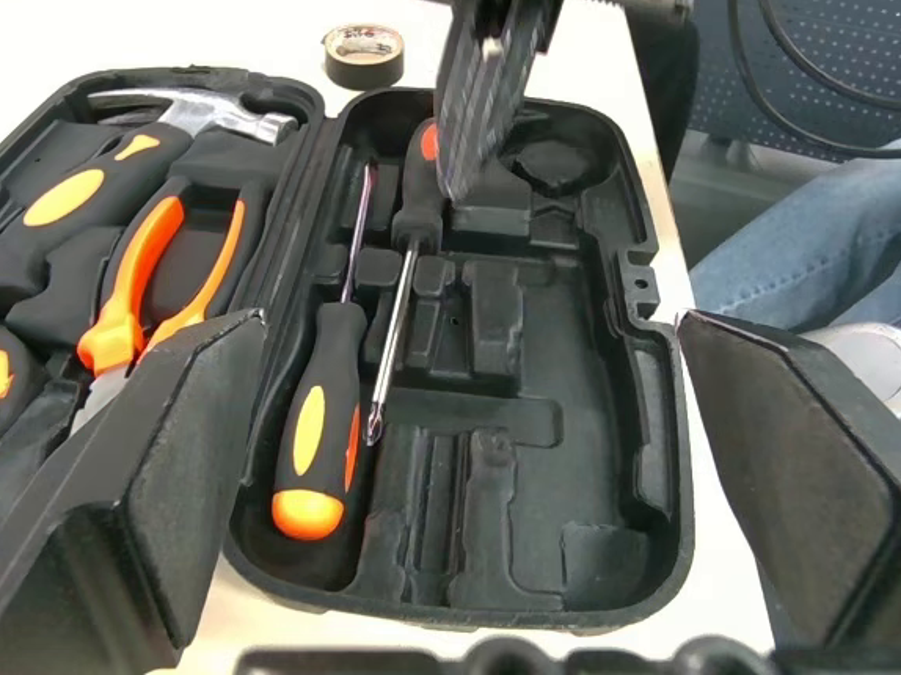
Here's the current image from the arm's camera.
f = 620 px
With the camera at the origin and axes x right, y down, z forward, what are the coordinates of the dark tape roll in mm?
-32, -149, 377
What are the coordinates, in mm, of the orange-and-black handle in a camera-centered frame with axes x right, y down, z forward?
-32, 46, 194
